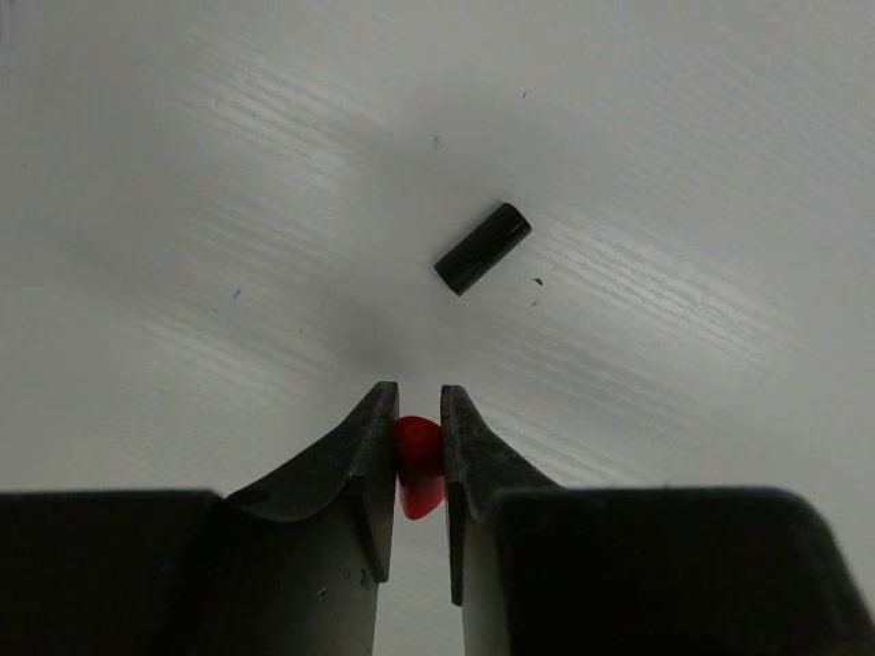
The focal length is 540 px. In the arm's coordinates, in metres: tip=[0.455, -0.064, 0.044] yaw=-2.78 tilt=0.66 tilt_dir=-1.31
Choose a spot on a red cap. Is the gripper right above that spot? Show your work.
Red cap: at (419, 462)
Spot straight below the gripper: (420, 393)
Offset right in the image ≈ -0.001 m
Offset up in the image ≈ -0.008 m
Image right, in the arm's axes = (cos(yaw), sin(yaw)) = (cos(-2.78), sin(-2.78)) = (-0.935, -0.354)
Image up, in the arm's axes = (-sin(yaw), cos(yaw)) = (0.354, -0.935)
Move = offset right · image right + offset up · image up = -0.001 · (-0.935, -0.354) + (-0.008) · (0.354, -0.935) = (-0.002, 0.008) m
Target = tip + move = (0.455, -0.064) + (-0.002, 0.008) = (0.453, -0.056) m
Length of the move = √((-0.002)² + 0.008²) = 0.008 m
Lined up (within 0.02 m)? 0.008 < 0.02, so yes
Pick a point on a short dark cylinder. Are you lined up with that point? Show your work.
Short dark cylinder: at (481, 249)
Spot straight below the gripper: (420, 393)
Offset right in the image ≈ 0.020 m
Offset up in the image ≈ 0.038 m
Image right, in the arm's axes = (cos(yaw), sin(yaw)) = (cos(-2.78), sin(-2.78)) = (-0.935, -0.354)
Image up, in the arm's axes = (-sin(yaw), cos(yaw)) = (0.354, -0.935)
Move = offset right · image right + offset up · image up = 0.020 · (-0.935, -0.354) + 0.038 · (0.354, -0.935) = (-0.005, -0.043) m
Target = tip + move = (0.455, -0.064) + (-0.005, -0.043) = (0.450, -0.107) m
Length of the move = √((-0.005)² + (-0.043)²) = 0.043 m
Lined up (within 0.02 m)? 0.043 ≥ 0.02, so no
